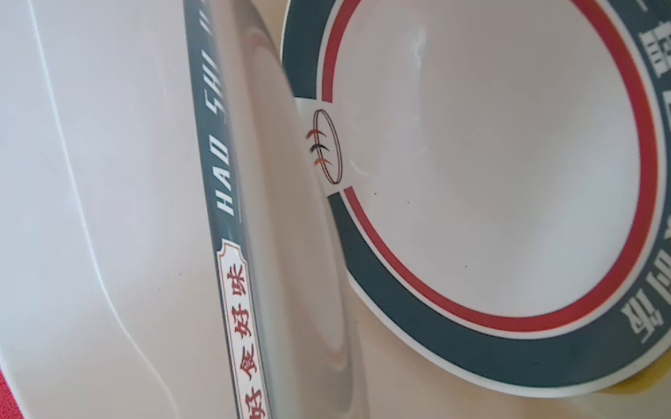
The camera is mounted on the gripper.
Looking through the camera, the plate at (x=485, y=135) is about 0.169 m away.
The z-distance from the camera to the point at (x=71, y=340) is 0.220 m.
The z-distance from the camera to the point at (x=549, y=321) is 0.171 m.
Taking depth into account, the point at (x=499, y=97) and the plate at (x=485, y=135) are 0.013 m apart.
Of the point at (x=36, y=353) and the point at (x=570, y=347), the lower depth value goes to the point at (x=570, y=347).
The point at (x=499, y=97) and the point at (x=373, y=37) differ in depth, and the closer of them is the point at (x=499, y=97).
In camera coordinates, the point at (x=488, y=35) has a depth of 0.156 m.
